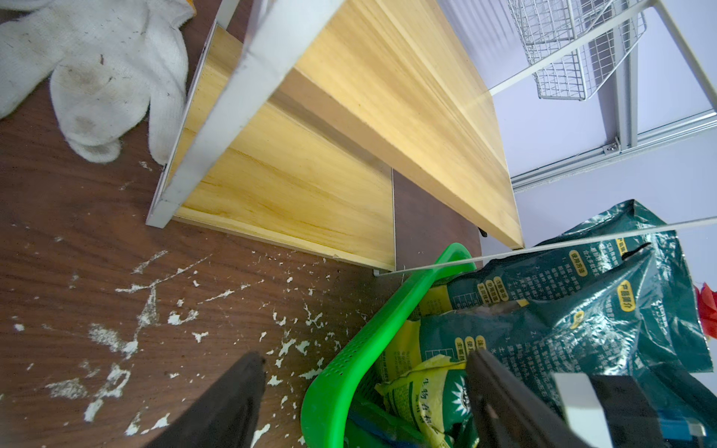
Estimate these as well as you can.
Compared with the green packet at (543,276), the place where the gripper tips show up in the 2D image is lower.
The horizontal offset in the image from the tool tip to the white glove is 20.0 centimeters left.
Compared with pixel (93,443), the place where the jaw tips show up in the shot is higher.
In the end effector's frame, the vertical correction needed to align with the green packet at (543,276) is 8.1 centimeters down.
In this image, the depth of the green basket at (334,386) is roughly 20.1 centimeters.
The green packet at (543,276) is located 25.9 centimeters from the end effector's fingertips.
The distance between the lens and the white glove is 20.0 centimeters.
